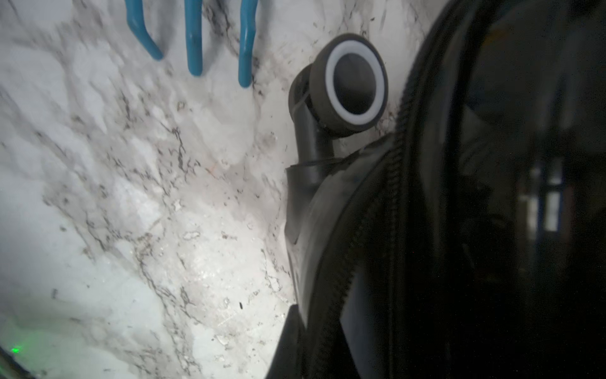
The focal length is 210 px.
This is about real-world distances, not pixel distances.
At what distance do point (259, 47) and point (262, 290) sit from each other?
17.8 centimetres

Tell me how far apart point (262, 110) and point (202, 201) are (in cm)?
7.7

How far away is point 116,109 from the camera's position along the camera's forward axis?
0.442 ft

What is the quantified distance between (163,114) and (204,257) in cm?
9.9

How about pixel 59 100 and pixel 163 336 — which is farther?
pixel 163 336

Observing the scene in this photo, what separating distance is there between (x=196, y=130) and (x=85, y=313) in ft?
0.45

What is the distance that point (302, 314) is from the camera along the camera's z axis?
0.241 ft

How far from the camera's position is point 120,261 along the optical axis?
0.14 m

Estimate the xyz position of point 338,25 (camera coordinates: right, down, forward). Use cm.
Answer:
(2.7, -12.7, 17.2)

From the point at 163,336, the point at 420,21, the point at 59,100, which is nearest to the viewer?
the point at 59,100

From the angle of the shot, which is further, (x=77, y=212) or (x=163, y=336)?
(x=163, y=336)

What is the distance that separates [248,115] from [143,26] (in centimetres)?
7.1

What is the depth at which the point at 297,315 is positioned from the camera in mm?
83

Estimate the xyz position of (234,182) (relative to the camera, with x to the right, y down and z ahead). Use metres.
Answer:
(-0.054, -0.007, 0.161)

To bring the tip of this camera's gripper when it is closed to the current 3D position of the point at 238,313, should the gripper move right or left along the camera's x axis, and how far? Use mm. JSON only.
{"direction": "left", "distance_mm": 55}

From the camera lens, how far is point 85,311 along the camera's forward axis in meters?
0.14

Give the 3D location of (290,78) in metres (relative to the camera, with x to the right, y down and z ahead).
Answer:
(-0.011, -0.083, 0.165)

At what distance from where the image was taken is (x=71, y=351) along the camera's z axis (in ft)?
0.47

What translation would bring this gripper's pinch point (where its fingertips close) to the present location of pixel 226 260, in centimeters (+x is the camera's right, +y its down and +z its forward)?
(-6.2, -0.1, 7.1)

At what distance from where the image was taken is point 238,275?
0.559 feet

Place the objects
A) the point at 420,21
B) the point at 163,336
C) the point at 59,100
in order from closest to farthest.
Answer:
the point at 59,100
the point at 163,336
the point at 420,21

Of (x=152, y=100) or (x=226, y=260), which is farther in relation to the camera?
(x=226, y=260)

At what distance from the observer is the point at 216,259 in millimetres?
164

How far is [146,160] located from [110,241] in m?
0.06

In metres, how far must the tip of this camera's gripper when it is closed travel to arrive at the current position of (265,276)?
0.09

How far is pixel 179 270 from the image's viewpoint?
0.515 ft

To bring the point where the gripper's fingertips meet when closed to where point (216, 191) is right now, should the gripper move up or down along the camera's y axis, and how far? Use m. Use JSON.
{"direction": "up", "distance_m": 0.051}
